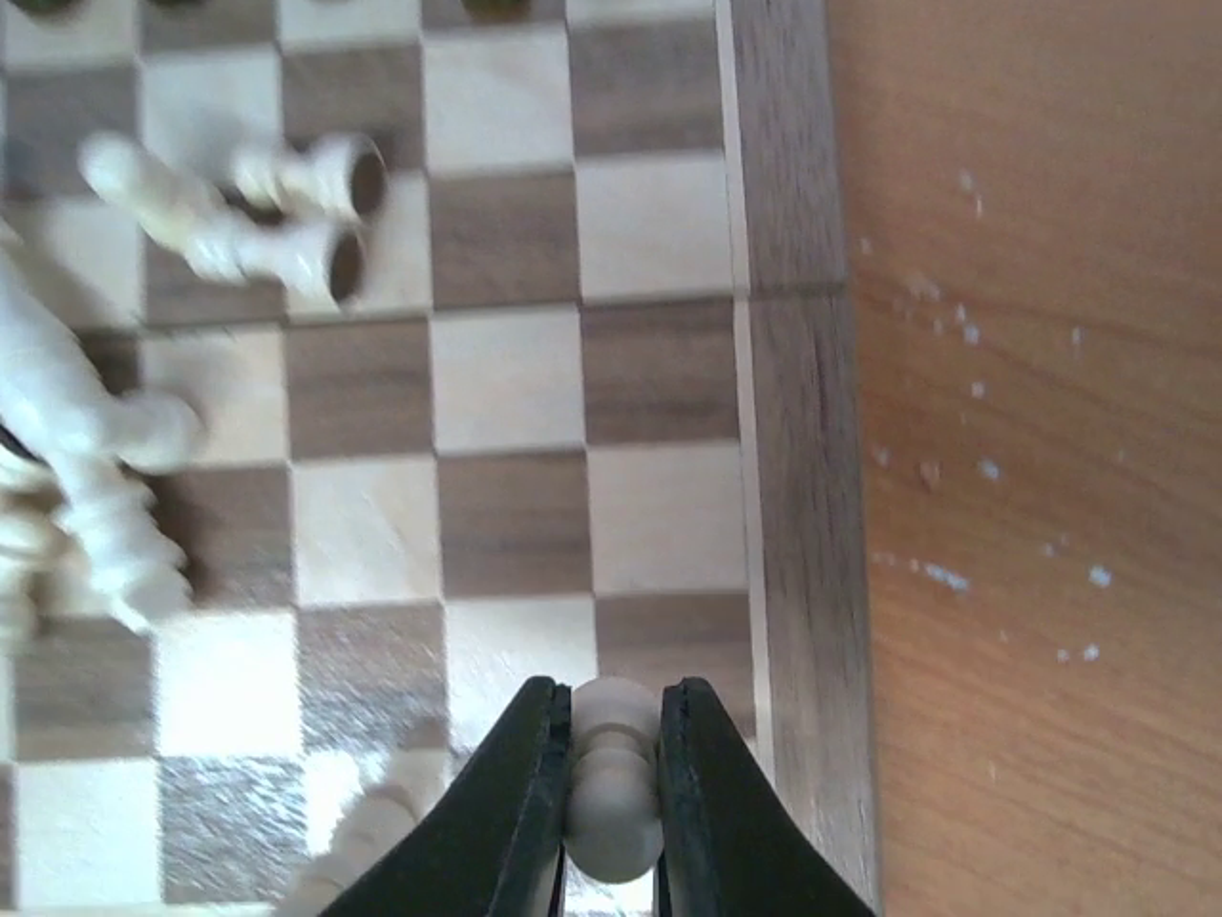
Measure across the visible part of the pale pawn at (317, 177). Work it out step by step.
Physical size ≈ 3.1 cm
Edge pixels: (230, 177), (386, 177)
Apparent size = 386 − 230 = 156 px
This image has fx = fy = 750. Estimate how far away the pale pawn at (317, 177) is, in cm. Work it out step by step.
Depth = focal length × physical size / apparent size = 750 × 3.1 / 156 = 14.9 cm
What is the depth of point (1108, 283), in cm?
17.2
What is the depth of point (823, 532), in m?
0.15
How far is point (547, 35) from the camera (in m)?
0.15
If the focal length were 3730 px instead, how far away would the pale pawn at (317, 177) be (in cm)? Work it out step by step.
Depth = focal length × physical size / apparent size = 3730 × 3.1 / 156 = 74.1 cm
